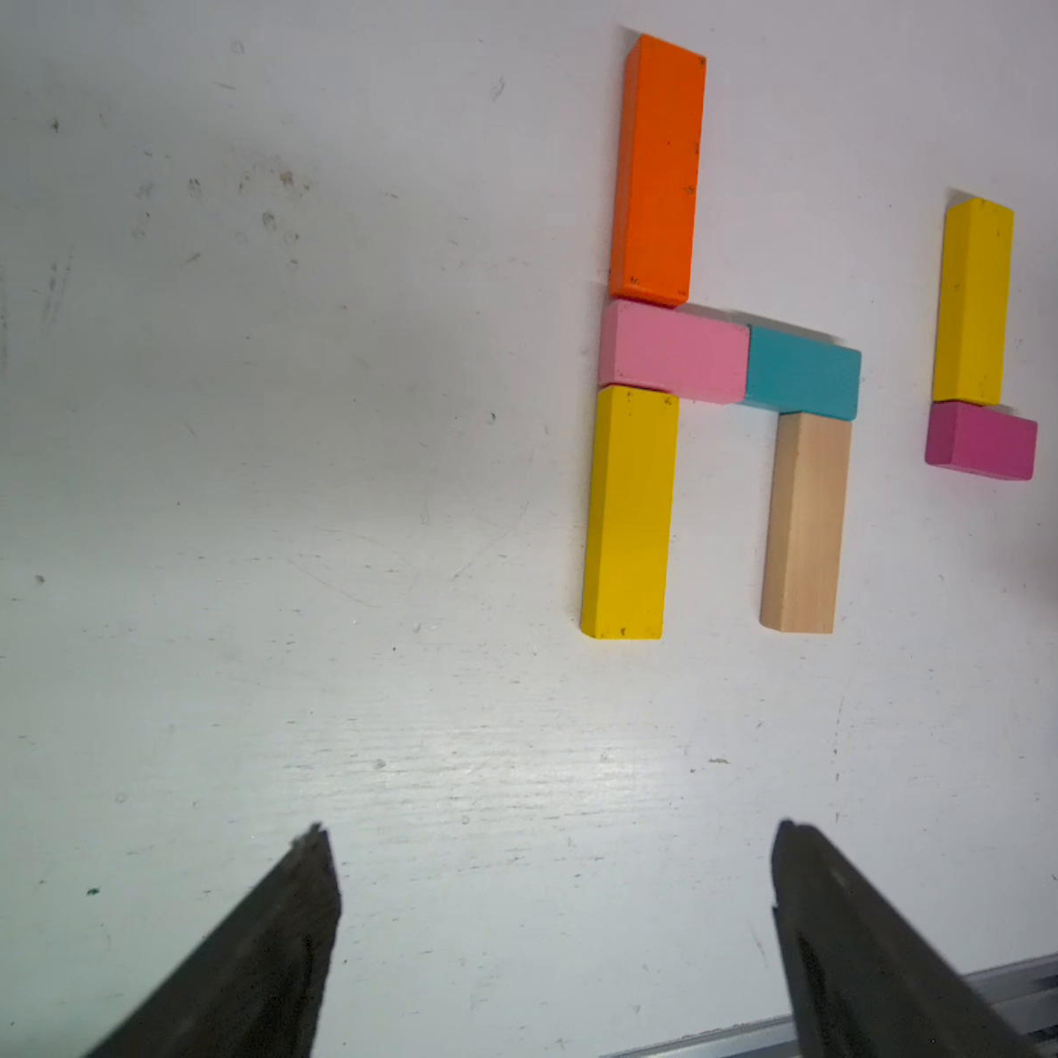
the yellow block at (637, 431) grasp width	3 centimeters.
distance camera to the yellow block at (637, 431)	22 centimeters.
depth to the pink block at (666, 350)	22 centimeters.
